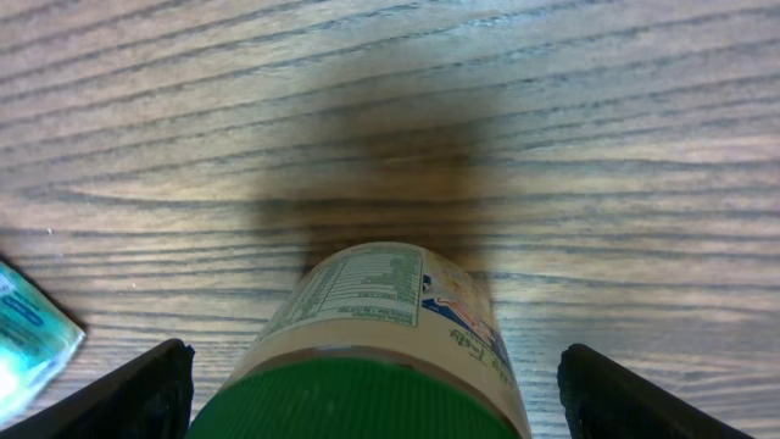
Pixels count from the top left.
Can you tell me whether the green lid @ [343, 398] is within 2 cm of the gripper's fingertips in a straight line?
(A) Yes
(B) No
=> (B) No
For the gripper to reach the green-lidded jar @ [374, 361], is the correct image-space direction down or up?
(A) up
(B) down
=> (A) up
